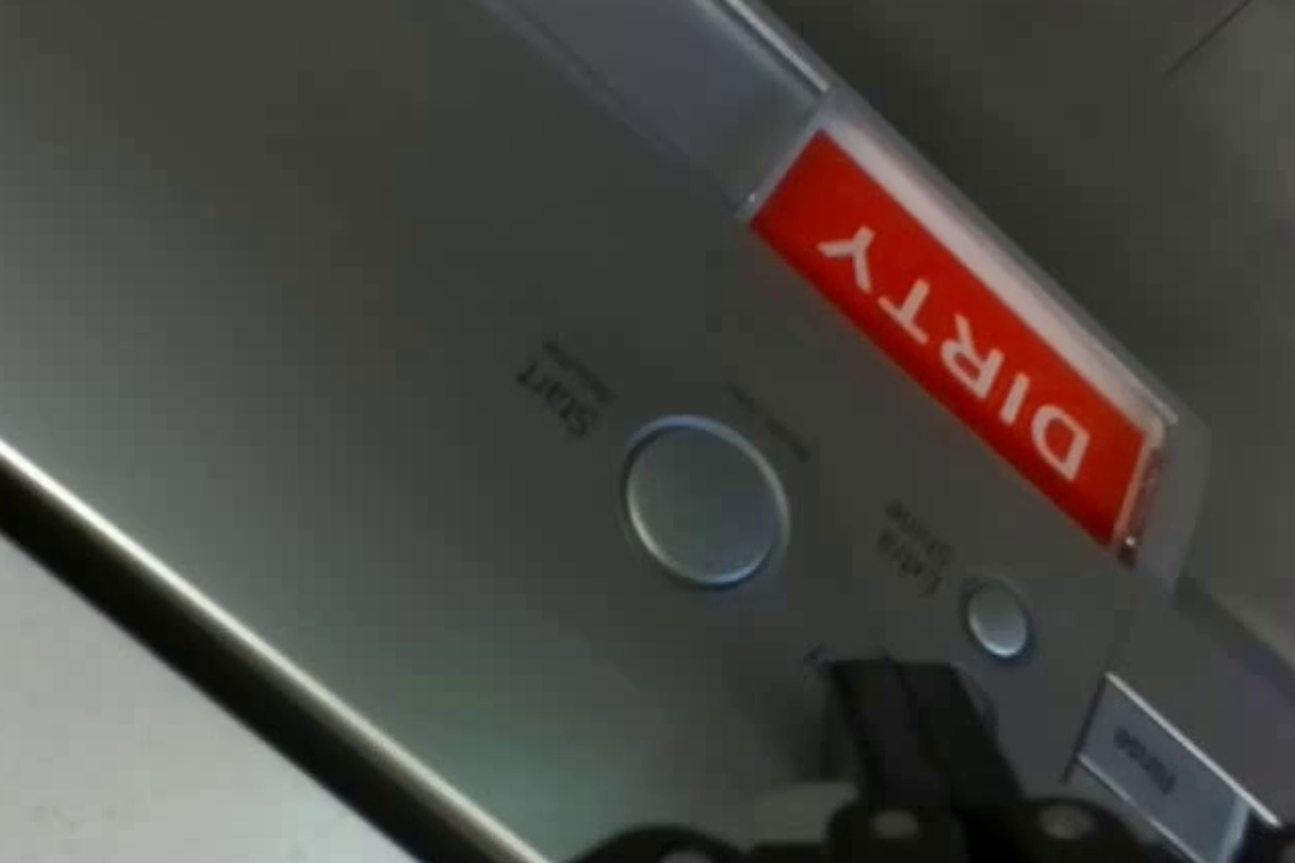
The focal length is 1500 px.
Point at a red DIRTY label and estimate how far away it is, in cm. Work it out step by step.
Position in the image: (855, 241)
Edge pixels: (783, 175), (1133, 499)
Size in pixels = √((1133 - 783)² + (499 - 175)²) = 477 px
Actual size ≈ 7.6 cm
Distance from the camera = focal length × actual size / size in pixels = 1500 × 7.6 / 477 = 23.9 cm
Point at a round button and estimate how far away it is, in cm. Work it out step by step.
Position in the image: (700, 486)
Edge pixels: (639, 439), (763, 563)
Size in pixels = √((763 - 639)² + (563 - 439)²) = 175 px
Actual size ≈ 2.1 cm
Distance from the camera = focal length × actual size / size in pixels = 1500 × 2.1 / 175 = 18.0 cm
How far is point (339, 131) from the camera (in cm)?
17.9
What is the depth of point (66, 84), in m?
0.165
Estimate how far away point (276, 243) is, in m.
0.169
